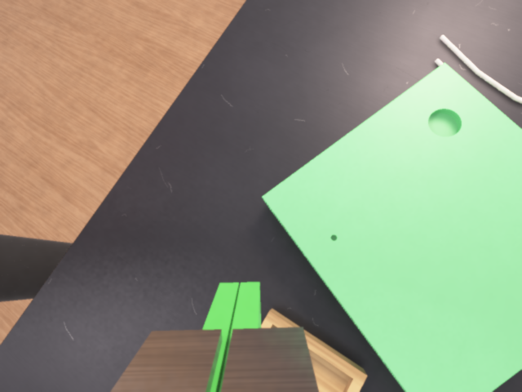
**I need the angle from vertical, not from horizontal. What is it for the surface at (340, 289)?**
90°.

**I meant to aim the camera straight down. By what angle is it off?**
17°.

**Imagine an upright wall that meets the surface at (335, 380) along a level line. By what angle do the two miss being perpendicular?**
0°.

